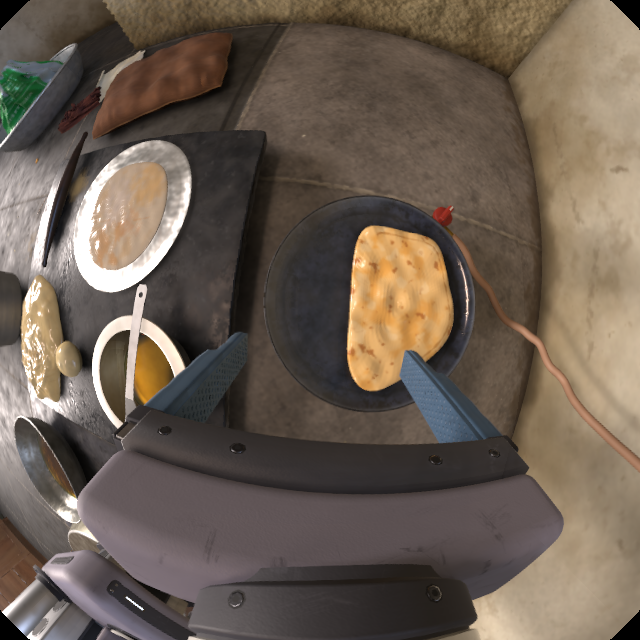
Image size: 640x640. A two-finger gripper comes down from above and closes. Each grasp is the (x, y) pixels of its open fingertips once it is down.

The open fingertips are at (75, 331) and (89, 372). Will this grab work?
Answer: No

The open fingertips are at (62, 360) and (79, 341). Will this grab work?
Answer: Yes

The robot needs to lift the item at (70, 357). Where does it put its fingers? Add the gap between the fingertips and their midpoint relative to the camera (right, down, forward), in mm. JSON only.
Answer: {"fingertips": [[69, 336], [77, 380]], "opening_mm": 89, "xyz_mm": [-489, 77, 346]}

